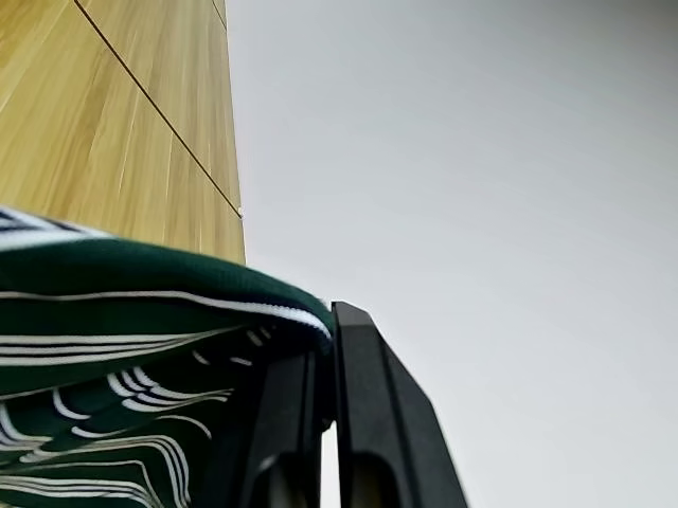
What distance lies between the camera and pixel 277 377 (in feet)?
0.213

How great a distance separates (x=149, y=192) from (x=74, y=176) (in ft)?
0.510

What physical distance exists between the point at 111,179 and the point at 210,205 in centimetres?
29.0

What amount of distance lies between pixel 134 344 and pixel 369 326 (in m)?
0.062

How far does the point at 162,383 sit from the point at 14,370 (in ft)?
0.129

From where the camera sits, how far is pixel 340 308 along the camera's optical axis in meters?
0.080

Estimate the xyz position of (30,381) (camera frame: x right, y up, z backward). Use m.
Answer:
(-0.086, -0.030, -0.088)

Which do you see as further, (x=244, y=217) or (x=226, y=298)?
(x=244, y=217)

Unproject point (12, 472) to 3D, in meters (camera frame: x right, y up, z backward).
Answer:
(-0.148, -0.091, -0.141)

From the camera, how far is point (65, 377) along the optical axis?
9.0 centimetres

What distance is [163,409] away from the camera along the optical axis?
0.096 meters

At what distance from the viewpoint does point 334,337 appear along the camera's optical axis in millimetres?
72

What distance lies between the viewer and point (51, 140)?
47.1 cm

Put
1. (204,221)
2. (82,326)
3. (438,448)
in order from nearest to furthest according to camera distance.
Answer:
(438,448) → (82,326) → (204,221)

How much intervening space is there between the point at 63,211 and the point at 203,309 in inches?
20.98

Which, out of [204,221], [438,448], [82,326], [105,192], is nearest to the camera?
[438,448]

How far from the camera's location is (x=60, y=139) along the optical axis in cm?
48.9

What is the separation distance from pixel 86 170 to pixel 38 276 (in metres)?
0.582

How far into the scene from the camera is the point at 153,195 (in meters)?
0.652

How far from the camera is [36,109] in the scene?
46.1 cm

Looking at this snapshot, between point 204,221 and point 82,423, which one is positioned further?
point 204,221

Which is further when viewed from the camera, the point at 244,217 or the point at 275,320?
the point at 244,217

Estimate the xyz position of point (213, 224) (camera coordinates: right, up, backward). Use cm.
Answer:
(-32.0, 12.2, -82.6)
